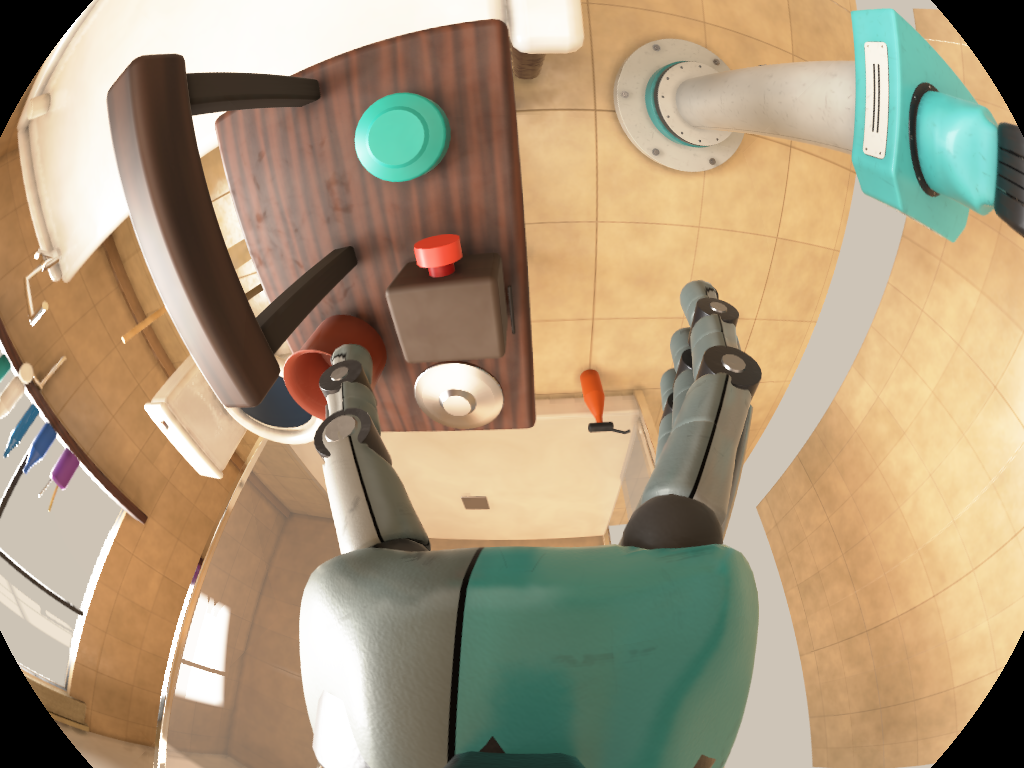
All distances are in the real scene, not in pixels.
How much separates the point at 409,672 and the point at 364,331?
18.10 inches

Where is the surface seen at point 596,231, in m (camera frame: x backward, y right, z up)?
(-1.102, 0.298, 0.538)

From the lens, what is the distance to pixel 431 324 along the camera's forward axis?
0.353 meters

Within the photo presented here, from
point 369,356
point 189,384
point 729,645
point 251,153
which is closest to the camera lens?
point 729,645

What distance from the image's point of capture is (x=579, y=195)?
3.346ft

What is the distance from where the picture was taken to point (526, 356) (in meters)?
0.485

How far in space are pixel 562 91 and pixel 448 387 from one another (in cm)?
98.8

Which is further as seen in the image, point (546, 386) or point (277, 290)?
point (546, 386)

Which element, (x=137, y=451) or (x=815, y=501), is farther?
(x=815, y=501)

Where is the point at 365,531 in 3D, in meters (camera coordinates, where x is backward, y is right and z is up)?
(-0.060, -0.029, -0.030)

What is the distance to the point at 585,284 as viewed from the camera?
4.073 ft

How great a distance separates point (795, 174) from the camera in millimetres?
833

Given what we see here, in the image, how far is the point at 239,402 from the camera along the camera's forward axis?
205 mm

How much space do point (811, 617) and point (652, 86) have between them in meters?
3.299

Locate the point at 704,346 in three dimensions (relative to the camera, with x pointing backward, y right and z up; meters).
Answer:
(-0.075, 0.047, 0.009)

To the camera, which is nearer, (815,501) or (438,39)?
(438,39)

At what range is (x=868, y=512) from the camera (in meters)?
1.168

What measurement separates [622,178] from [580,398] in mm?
989

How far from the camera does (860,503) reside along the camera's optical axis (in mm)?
1255

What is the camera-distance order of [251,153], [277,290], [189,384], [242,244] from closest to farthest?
[251,153] → [277,290] → [189,384] → [242,244]

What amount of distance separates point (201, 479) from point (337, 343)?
8.528 feet

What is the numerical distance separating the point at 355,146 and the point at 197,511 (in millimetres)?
2798

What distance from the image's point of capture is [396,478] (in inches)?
3.06
